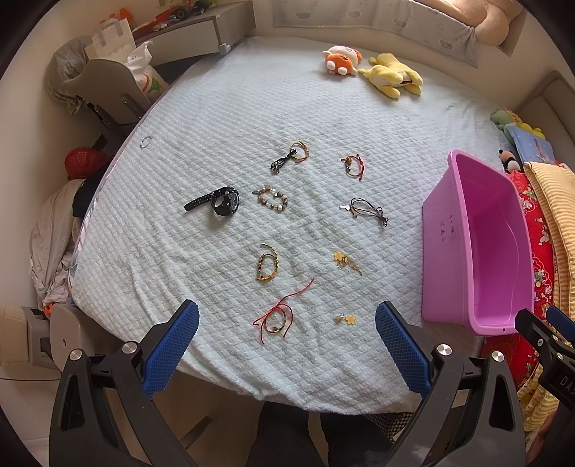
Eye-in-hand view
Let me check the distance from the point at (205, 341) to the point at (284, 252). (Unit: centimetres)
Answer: The distance from the point at (205, 341) to the point at (284, 252) is 25.1 centimetres.
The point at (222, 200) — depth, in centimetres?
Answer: The point at (222, 200) sits 50.0 centimetres from the camera.
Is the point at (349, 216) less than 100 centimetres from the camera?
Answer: Yep.
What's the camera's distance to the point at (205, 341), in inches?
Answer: Seen from the camera, the point at (205, 341) lies at a depth of 15.6 inches.
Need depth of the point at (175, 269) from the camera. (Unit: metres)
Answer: The z-distance from the camera to the point at (175, 269) is 0.448 metres.
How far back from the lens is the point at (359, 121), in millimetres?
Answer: The estimated depth of the point at (359, 121) from the camera is 580 millimetres.
